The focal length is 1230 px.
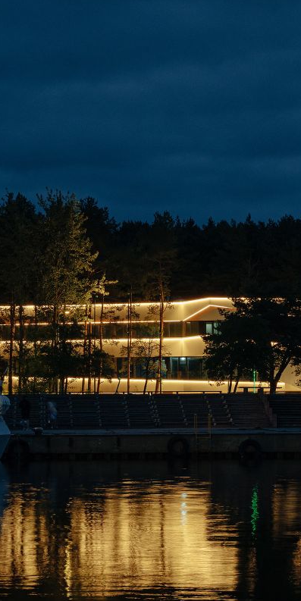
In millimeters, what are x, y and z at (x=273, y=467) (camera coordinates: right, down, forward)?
(6821, 9290, 68511)

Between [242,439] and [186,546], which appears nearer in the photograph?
[186,546]

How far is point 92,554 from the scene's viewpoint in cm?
3243

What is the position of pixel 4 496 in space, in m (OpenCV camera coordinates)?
(-5.89, 7.96, 49.66)

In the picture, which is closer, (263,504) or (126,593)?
(126,593)

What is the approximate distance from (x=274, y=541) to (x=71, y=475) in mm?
27222

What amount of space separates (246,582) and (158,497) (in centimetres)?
2213

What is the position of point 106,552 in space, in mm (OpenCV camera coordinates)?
(-1176, 6749, 32840)

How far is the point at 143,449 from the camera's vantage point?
242 feet

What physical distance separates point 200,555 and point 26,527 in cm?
809

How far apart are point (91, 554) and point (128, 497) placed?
17.3m

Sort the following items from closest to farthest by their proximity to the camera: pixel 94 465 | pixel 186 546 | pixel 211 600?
1. pixel 211 600
2. pixel 186 546
3. pixel 94 465

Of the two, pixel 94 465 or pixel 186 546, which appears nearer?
pixel 186 546

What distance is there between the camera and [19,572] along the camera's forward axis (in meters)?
29.2

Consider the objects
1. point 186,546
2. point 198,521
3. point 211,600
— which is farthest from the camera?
point 198,521

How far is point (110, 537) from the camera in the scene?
36095 millimetres

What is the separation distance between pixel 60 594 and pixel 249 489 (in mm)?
28799

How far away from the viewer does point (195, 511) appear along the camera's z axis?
44.0 metres

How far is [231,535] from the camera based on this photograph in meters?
37.1

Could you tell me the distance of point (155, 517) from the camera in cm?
4185

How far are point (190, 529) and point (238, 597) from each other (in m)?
12.9

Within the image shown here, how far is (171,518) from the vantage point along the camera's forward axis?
41395 millimetres

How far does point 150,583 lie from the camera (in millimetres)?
27326
